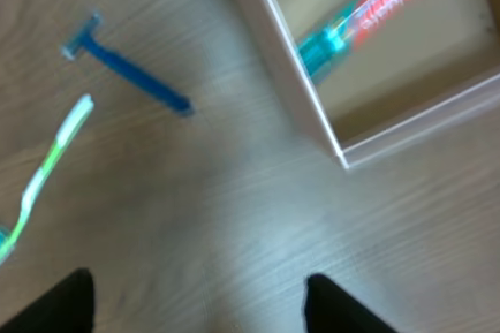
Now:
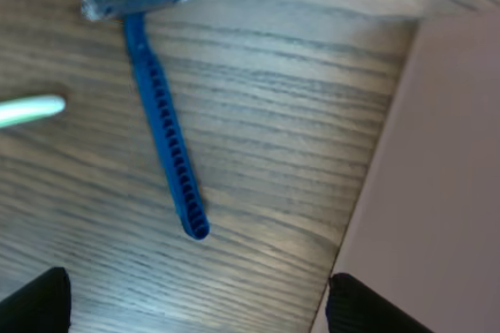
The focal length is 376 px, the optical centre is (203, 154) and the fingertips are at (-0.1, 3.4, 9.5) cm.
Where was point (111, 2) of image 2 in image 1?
[74, 43]
